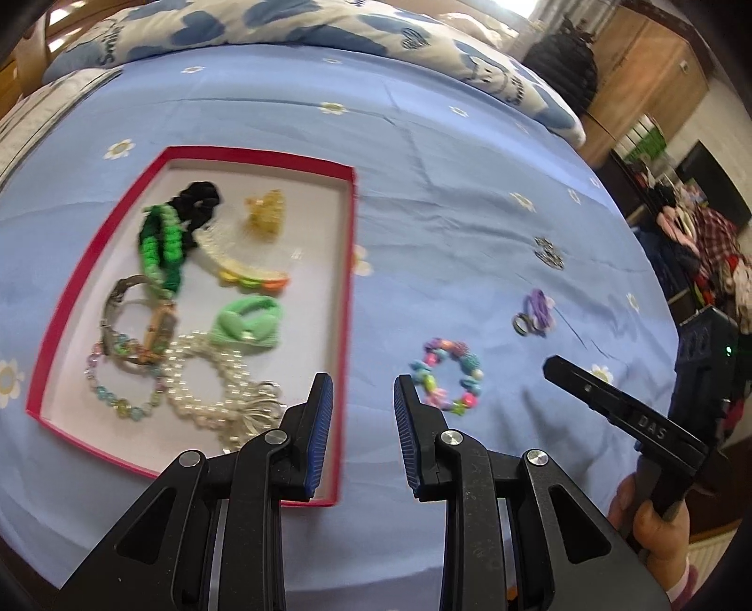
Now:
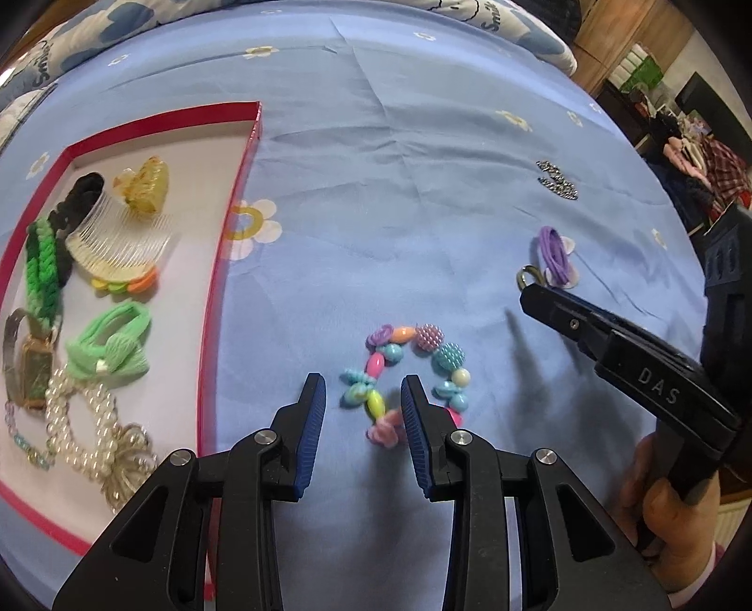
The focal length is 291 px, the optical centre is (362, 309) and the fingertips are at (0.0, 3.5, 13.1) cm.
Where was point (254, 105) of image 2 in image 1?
[349, 169]
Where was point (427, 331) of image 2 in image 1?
[460, 345]
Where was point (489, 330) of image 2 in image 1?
[495, 350]
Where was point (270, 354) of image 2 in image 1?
[369, 347]
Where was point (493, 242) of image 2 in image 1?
[500, 296]
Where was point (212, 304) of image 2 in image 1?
[347, 308]
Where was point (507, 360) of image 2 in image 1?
[505, 370]
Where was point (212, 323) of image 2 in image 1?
[347, 320]
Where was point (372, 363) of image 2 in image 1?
[429, 358]
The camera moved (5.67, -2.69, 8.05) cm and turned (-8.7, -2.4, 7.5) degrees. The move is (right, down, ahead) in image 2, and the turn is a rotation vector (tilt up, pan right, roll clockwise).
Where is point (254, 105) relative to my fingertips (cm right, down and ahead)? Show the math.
In image 1: (349, 169)
Lens distortion: too large to triangulate
Depth by eye ≈ 16.5 cm
Right of the camera ≈ -8.0 cm
Down from the camera ≈ -15.1 cm
Offset = (right, down, depth) - fingertips = (-8.0, -15.1, 16.5) - (0.0, 3.5, 13.1) = (-8.0, -18.6, 3.4) cm
Between the fingers? no
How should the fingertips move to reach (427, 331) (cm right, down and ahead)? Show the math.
In image 1: (460, 345)
Lens distortion: too large to triangulate
Depth by eye ≈ 14.0 cm
Right of the camera = (x - centre x) * depth / focal length = (427 - 362) * 14.0 / 291 = 3.1 cm
Down from the camera = (y - centre y) * depth / focal length = (331 - 309) * 14.0 / 291 = 1.1 cm
Offset = (right, down, depth) - fingertips = (3.1, 1.1, 14.0) - (0.0, 3.5, 13.1) = (3.1, -2.4, 0.9) cm
Between the fingers? no
